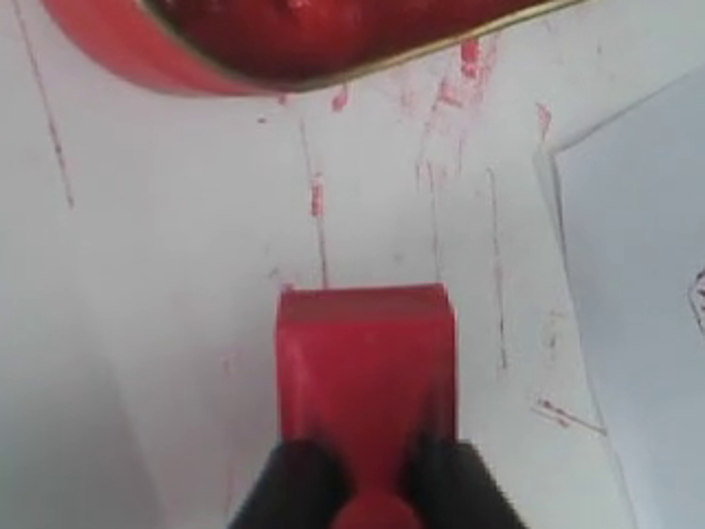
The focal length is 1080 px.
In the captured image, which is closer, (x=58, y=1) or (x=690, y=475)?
(x=58, y=1)

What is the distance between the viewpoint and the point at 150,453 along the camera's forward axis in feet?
0.474

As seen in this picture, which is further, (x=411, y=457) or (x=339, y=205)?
(x=339, y=205)

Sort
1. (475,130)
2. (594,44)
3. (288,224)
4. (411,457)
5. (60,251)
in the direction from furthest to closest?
(594,44), (475,130), (288,224), (60,251), (411,457)

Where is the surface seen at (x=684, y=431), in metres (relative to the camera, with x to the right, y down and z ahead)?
(0.069, 0.035, 0.227)

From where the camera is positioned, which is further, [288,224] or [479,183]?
[479,183]

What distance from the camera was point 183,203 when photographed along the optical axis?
0.484ft

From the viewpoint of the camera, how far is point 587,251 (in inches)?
8.10

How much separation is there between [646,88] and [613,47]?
0.044 ft

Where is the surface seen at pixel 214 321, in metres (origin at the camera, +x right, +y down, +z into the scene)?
(-0.019, 0.008, 0.151)

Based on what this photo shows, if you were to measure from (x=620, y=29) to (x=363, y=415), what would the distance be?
5.02 inches

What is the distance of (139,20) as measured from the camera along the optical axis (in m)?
0.119

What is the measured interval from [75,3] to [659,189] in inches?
5.34

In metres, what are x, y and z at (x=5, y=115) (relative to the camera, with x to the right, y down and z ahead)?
(-0.042, -0.018, 0.131)

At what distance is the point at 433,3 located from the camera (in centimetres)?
15.7

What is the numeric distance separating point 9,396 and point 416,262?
0.070m

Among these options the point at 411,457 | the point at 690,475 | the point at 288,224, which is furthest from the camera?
the point at 690,475

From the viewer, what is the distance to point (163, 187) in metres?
0.145

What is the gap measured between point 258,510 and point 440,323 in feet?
0.095

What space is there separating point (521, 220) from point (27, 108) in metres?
0.094

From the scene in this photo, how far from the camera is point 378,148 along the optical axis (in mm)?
171

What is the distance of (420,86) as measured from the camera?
17.7 cm

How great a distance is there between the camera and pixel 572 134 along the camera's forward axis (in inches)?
7.99
